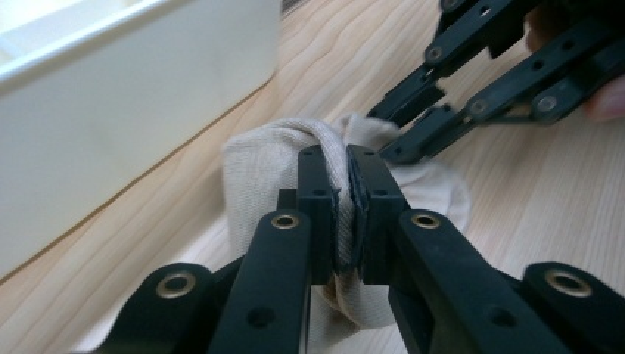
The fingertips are 44 millimeters off the table.
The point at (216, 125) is 0 millimeters above the table.
